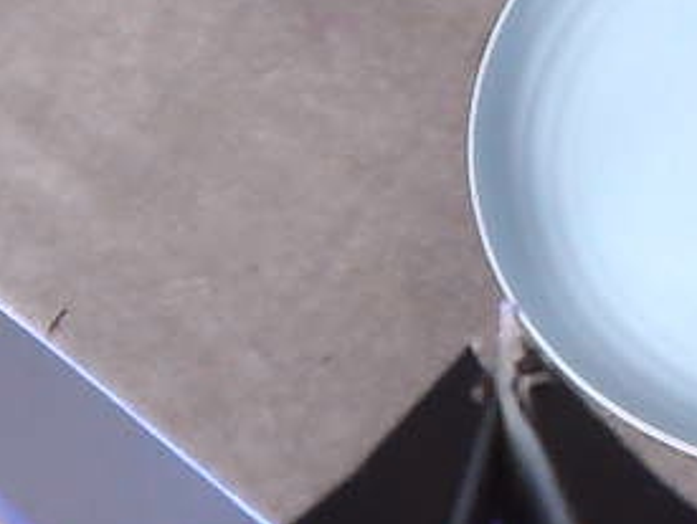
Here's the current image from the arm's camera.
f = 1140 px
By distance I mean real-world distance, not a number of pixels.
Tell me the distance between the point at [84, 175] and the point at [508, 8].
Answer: 16.6cm.
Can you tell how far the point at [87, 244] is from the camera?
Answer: 40.7cm.
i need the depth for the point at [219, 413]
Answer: 36.4cm.
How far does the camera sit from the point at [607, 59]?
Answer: 34.5cm.
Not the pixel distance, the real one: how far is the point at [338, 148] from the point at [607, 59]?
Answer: 9.4cm.
